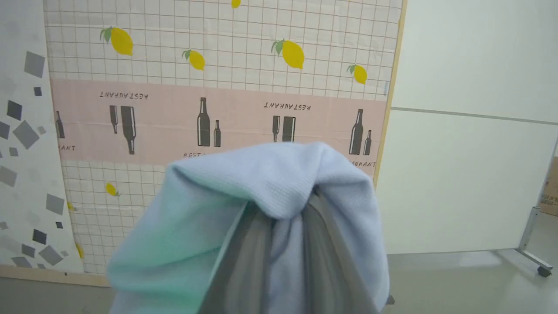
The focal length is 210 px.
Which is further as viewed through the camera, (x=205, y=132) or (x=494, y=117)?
(x=494, y=117)

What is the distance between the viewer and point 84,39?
69.0 cm

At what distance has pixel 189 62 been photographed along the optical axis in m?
0.740

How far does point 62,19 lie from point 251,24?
638 mm

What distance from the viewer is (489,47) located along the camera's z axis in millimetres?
968

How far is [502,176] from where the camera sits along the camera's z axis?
115.4 centimetres

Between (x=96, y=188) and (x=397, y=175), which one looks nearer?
(x=96, y=188)

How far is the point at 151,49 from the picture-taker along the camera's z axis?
72.0 cm

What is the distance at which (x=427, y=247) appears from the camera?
122.8cm

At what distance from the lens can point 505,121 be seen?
107.5 cm

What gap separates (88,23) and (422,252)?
1900mm

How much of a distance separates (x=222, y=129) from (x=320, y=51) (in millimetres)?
458

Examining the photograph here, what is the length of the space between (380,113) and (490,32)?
729mm

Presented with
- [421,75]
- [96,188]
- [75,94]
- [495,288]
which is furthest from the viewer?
[495,288]

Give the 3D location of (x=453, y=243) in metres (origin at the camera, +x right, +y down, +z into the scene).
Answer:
(1.050, 0.572, 1.238)

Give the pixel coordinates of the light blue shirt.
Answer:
(196,227)

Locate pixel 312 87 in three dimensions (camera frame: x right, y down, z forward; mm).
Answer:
(126, -229, 796)

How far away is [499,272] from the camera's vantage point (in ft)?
3.937
